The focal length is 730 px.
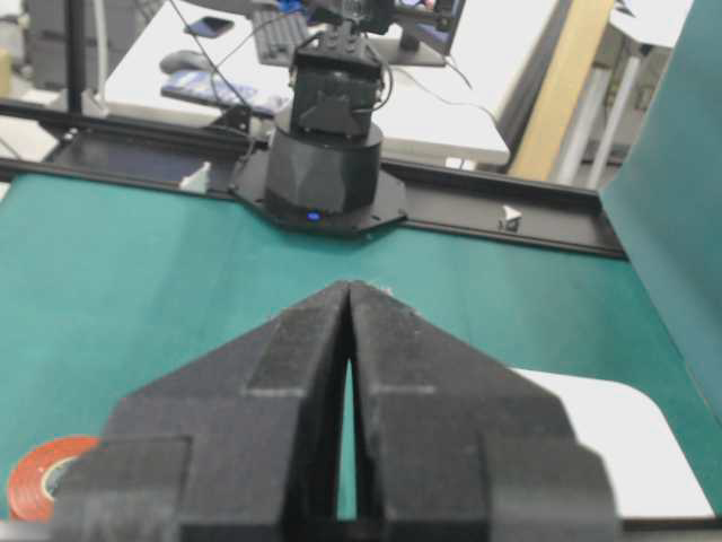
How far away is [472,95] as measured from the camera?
154.1cm

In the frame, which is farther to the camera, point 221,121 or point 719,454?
point 221,121

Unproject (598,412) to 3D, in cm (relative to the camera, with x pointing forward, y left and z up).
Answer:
(57.4, -18.9, -10.3)

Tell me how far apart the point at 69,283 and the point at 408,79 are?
111.3 cm

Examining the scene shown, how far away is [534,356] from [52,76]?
258.7 centimetres

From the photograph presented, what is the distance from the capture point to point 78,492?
0.076 metres

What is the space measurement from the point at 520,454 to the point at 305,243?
2.246 feet

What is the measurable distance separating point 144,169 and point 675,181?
0.595m

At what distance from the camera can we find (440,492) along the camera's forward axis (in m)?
0.077

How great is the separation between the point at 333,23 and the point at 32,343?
17.13 inches

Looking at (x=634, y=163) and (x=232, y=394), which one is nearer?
(x=232, y=394)

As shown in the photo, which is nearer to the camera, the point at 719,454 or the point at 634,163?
the point at 719,454

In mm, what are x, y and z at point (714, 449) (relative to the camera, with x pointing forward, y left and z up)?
(598, -292, -138)

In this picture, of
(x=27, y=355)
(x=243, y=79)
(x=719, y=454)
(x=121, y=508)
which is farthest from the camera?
(x=243, y=79)

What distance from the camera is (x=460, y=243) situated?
0.820 m

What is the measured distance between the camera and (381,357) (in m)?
0.103

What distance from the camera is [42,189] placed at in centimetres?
75.4

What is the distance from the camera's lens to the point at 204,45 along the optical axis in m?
1.376

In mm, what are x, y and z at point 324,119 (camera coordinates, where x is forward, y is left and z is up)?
(762, 35, 169)

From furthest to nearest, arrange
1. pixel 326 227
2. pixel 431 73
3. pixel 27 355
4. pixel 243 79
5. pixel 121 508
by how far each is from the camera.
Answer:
pixel 431 73, pixel 243 79, pixel 326 227, pixel 27 355, pixel 121 508

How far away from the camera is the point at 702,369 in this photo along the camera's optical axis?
67.3 cm

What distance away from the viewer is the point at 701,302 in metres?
0.702

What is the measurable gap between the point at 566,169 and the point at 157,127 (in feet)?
6.731
